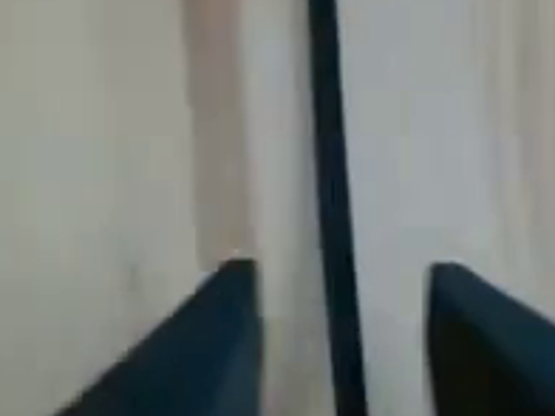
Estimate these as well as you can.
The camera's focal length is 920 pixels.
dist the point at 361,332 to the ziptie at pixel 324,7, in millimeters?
Estimated: 52 millimeters.

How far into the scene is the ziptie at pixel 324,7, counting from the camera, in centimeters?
I'd say 14.7 centimeters.

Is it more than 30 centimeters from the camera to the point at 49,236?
No.

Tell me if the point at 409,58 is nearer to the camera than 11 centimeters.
No.

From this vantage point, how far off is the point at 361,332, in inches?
Roughly 5.3 inches from the viewpoint.

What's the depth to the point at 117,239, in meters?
Depth: 0.136 meters.

